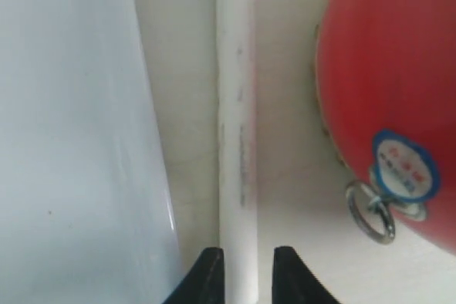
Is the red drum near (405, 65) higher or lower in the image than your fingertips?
higher
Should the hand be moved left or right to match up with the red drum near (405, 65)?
right
